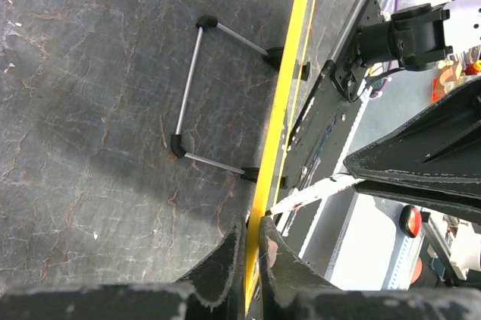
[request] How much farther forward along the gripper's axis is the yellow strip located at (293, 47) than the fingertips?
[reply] 6.6 cm along the approach axis.
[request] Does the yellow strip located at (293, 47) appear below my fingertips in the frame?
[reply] No.
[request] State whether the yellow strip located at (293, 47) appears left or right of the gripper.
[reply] Right, I think.
